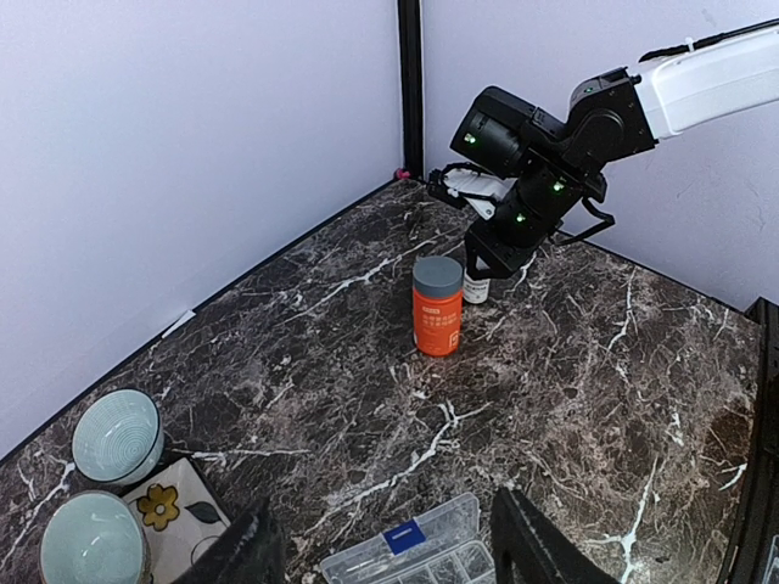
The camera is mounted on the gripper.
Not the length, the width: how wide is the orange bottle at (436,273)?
Just about 5.0 centimeters.

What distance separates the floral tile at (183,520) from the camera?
Around 32.9 centimeters.

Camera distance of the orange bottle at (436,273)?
It's about 42.0 centimeters away.

